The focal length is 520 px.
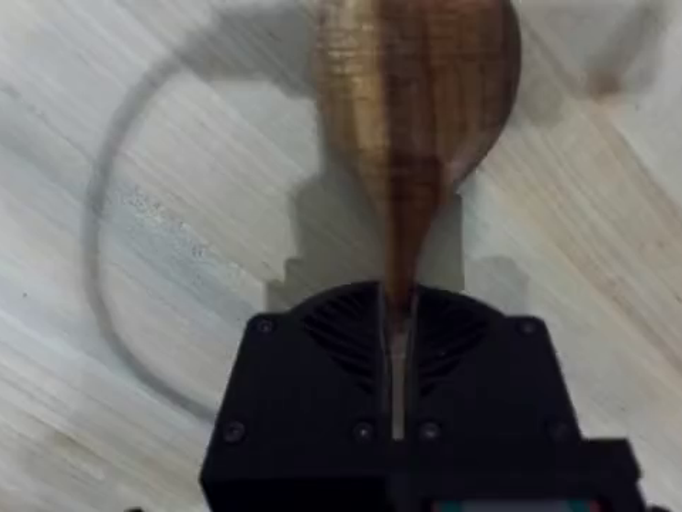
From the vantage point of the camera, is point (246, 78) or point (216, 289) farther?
point (216, 289)

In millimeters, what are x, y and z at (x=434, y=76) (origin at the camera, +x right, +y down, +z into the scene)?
(31, -61, 172)

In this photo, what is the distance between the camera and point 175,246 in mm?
201

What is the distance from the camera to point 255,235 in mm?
199

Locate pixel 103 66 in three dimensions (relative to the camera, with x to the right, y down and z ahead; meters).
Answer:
(-0.078, -0.062, 0.178)

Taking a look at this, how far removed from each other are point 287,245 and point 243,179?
29mm

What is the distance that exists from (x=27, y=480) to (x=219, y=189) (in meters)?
0.159

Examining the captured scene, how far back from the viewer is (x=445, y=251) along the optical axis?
0.654 ft

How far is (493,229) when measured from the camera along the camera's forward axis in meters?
0.196

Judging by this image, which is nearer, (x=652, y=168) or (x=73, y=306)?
(x=652, y=168)

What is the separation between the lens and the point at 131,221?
19.8cm

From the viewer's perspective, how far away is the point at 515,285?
0.205m

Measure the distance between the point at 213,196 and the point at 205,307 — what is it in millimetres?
46

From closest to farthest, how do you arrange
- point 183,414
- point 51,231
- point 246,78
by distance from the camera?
1. point 246,78
2. point 51,231
3. point 183,414

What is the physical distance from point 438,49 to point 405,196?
5.1cm

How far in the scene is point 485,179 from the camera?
0.189 meters

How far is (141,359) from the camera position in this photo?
0.719ft

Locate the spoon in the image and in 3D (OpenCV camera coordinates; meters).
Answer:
[414,98], at (0.025, -0.053, 0.174)
